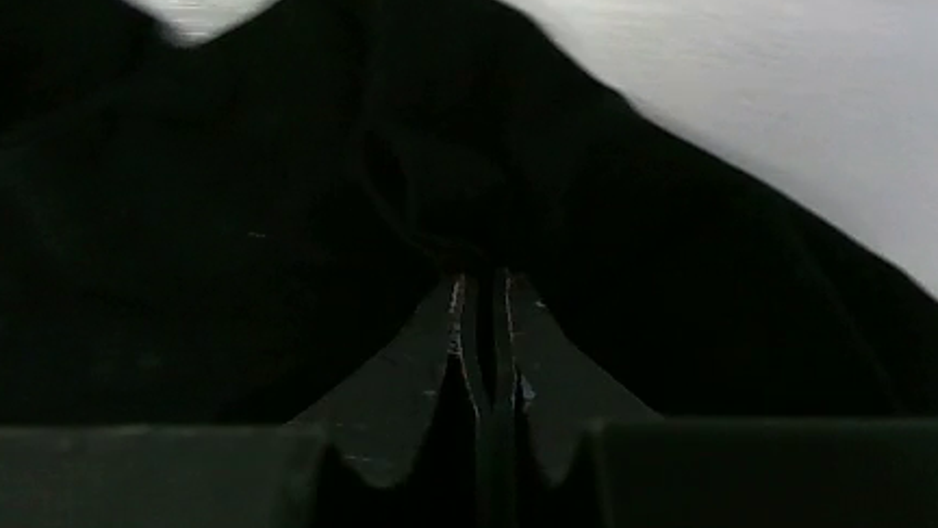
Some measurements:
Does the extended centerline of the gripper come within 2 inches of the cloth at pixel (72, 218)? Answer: No
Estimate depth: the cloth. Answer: The depth is 6.2 inches.
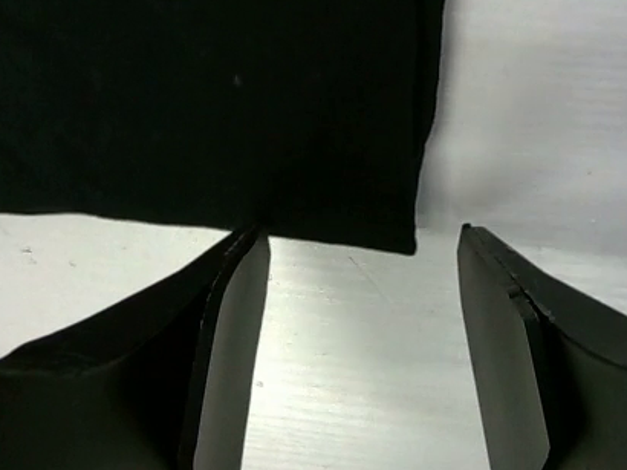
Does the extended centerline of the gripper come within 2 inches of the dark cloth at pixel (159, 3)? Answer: No
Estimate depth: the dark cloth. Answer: The depth is 5.7 inches.
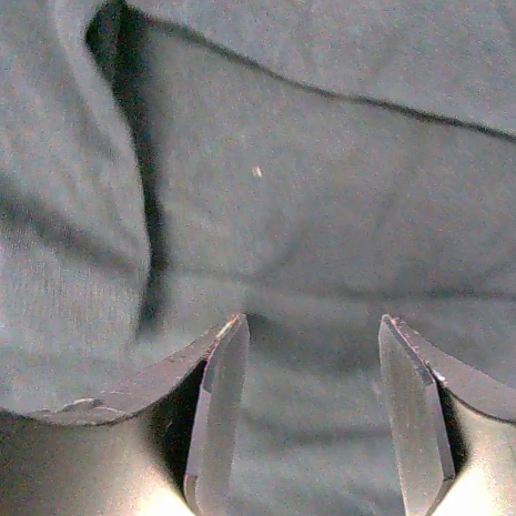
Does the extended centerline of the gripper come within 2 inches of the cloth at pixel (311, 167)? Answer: Yes
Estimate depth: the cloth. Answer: The depth is 5.8 inches.
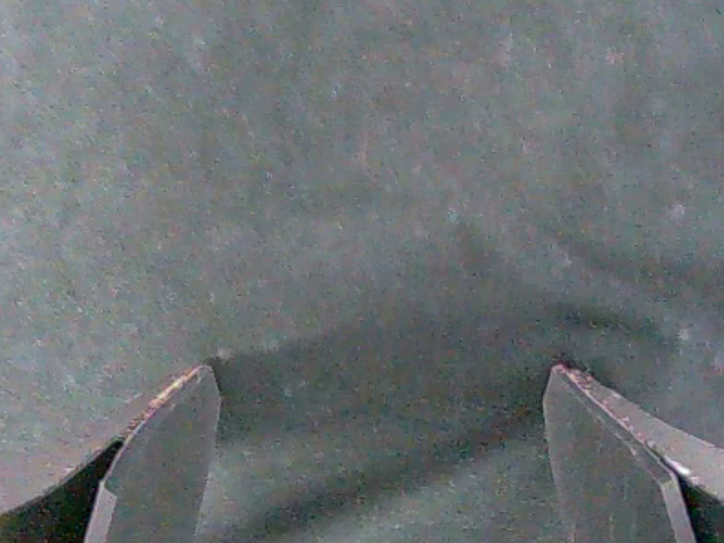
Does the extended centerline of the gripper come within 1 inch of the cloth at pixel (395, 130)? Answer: No
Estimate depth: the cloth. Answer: The depth is 5.6 inches.
